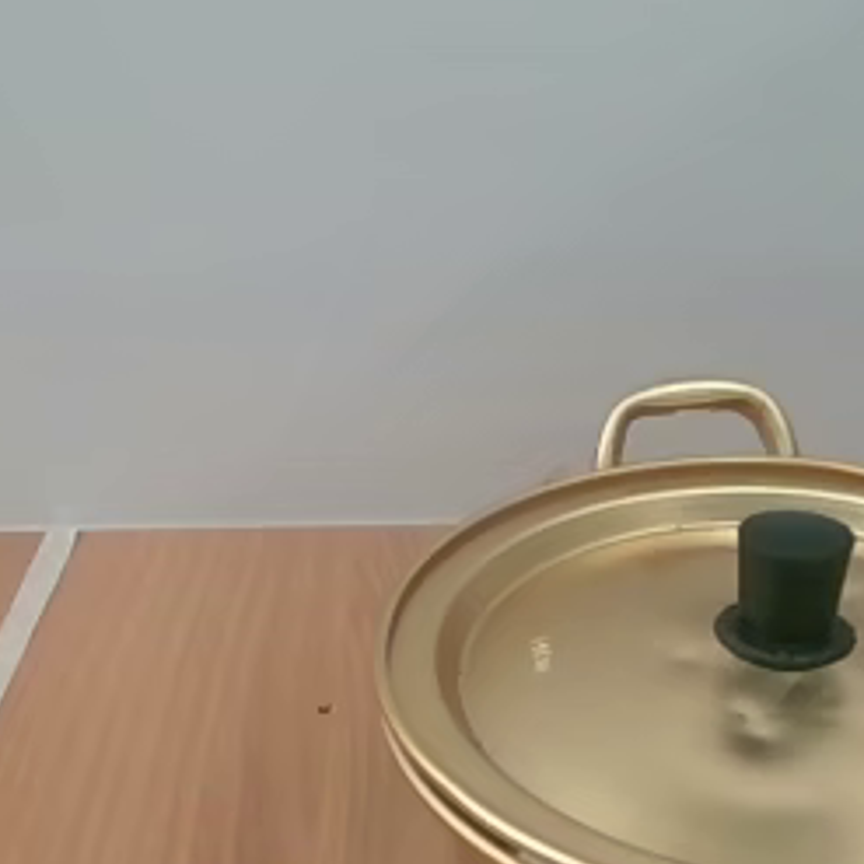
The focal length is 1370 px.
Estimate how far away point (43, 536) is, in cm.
49.9
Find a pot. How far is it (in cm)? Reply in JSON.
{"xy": [813, 757], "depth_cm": 24.7}
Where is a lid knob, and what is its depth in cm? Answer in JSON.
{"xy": [788, 631], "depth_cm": 26.8}
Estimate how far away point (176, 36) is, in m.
0.410
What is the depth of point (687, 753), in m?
0.251
